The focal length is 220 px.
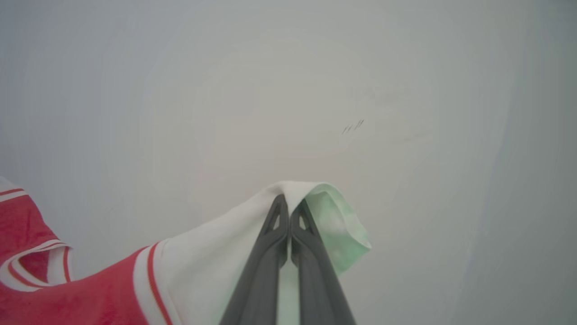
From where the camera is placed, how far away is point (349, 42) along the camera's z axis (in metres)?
0.33

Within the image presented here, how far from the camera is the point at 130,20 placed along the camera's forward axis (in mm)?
382

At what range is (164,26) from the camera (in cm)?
37.5

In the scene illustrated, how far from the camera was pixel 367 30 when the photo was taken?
12.84 inches

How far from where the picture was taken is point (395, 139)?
0.34 metres

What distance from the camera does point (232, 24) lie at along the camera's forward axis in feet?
1.17

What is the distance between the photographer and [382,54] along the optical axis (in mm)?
326

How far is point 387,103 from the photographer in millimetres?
335

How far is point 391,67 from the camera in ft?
1.07
